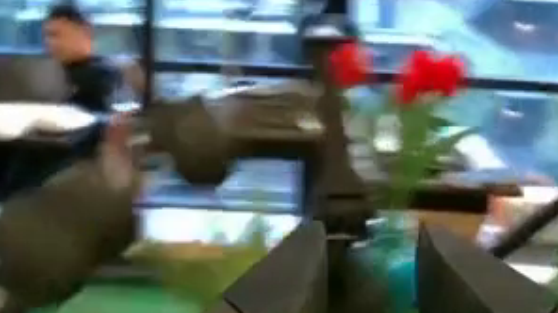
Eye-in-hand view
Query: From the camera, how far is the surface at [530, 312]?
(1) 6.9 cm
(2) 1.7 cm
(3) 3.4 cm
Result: 1
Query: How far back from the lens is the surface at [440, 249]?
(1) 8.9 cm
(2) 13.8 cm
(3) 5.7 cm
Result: 1
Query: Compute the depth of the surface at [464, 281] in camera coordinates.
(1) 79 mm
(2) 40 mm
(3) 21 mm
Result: 1
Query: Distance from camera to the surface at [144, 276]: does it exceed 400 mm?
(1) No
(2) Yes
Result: 2
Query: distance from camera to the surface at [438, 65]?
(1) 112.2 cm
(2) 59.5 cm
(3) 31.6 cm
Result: 2
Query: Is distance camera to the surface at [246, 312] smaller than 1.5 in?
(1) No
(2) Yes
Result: 1
